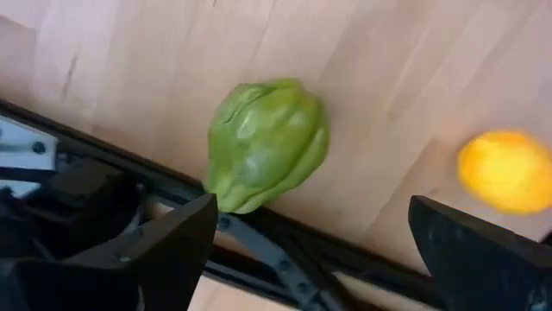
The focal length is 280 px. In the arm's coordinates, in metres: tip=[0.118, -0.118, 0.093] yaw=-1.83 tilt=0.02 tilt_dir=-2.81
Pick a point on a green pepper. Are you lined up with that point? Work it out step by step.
Green pepper: pixel (268, 142)
Going straight down, the gripper lands at: (295, 158)
Error right in the image ≈ -0.016 m
Error up in the image ≈ 0.009 m
Image right, in the arm's axes = (cos(yaw), sin(yaw)) = (cos(-1.83), sin(-1.83)) = (-0.256, -0.967)
Image up, in the arm's axes = (-sin(yaw), cos(yaw)) = (0.967, -0.256)
Move = error right × image right + error up × image up = -0.016 × (-0.256, -0.967) + 0.009 × (0.967, -0.256) = (0.013, 0.013) m
Target = tip + move = (0.118, -0.118) + (0.013, 0.013) = (0.131, -0.105) m
Length of the move = √(0.013² + 0.013²) = 0.018 m
Lined up (within 0.02 m)? 0.018 < 0.02, so yes
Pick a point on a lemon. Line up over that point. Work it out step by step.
Lemon: pixel (509, 169)
Going straight down, the gripper lands at: (295, 158)
Error right in the image ≈ 0.135 m
Error up in the image ≈ -0.013 m
Image right, in the arm's axes = (cos(yaw), sin(yaw)) = (cos(-1.83), sin(-1.83)) = (-0.256, -0.967)
Image up, in the arm's axes = (-sin(yaw), cos(yaw)) = (0.967, -0.256)
Move = error right × image right + error up × image up = 0.135 × (-0.256, -0.967) + (-0.013) × (0.967, -0.256) = (-0.047, -0.127) m
Target = tip + move = (0.118, -0.118) + (-0.047, -0.127) = (0.071, -0.245) m
Length of the move = √((-0.047)² + (-0.127)²) = 0.135 m
Lined up already (within 0.02 m)? 0.135 ≥ 0.02, so no
